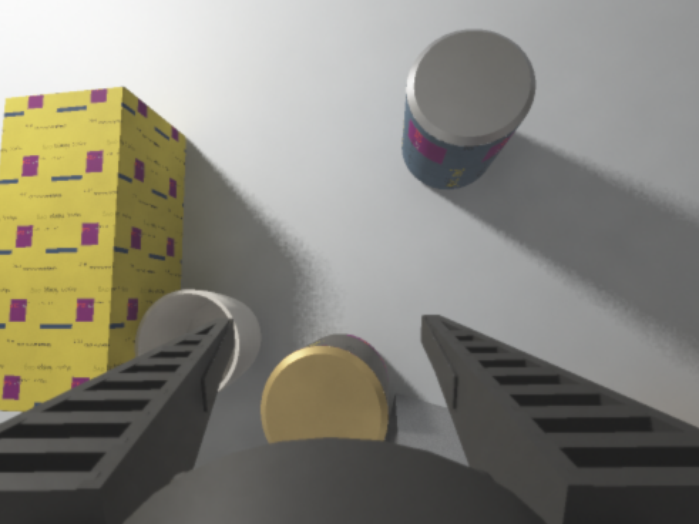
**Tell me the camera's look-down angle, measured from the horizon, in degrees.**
about 83°

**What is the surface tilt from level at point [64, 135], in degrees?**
about 0°

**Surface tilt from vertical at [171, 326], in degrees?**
about 5°

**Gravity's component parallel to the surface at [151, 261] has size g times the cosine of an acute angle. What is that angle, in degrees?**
about 0°

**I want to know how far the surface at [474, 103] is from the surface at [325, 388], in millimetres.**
about 186 millimetres

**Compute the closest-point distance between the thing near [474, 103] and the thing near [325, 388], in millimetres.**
about 136 millimetres

